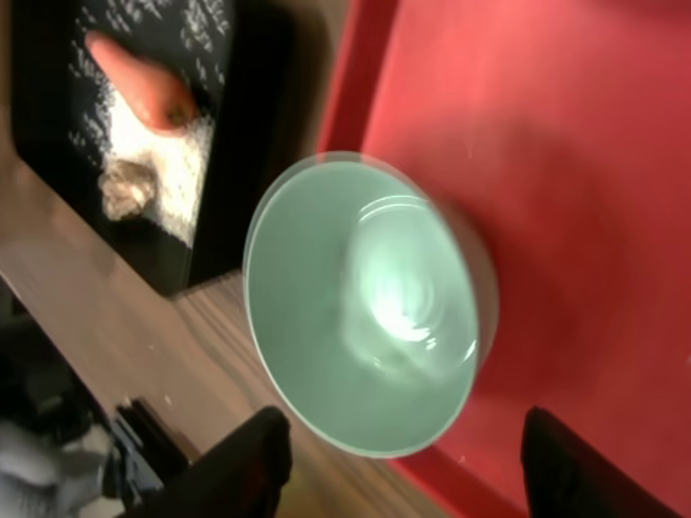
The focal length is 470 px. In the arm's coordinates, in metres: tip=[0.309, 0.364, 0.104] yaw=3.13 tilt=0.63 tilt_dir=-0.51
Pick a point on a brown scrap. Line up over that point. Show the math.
Brown scrap: pixel (130, 183)
Spot straight below the gripper: (554, 312)
Error right in the picture ~ -0.289 m
Error up in the picture ~ 0.054 m
Picture right, in the arm's axes = (cos(yaw), sin(yaw)) = (cos(3.13), sin(3.13)) = (-1.000, 0.012)
Picture up, in the arm's axes = (-sin(yaw), cos(yaw)) = (-0.012, -1.000)
Move = error right * picture right + error up * picture up = -0.289 * (-1.000, 0.012) + 0.054 * (-0.012, -1.000) = (0.288, -0.057) m
New position = tip + move = (0.309, 0.364) + (0.288, -0.057) = (0.597, 0.307) m
Distance to move = sqrt(0.288**2 + (-0.057)**2) = 0.294 m
Lined up already (within 0.02 m)? 0.294 >= 0.02, so no
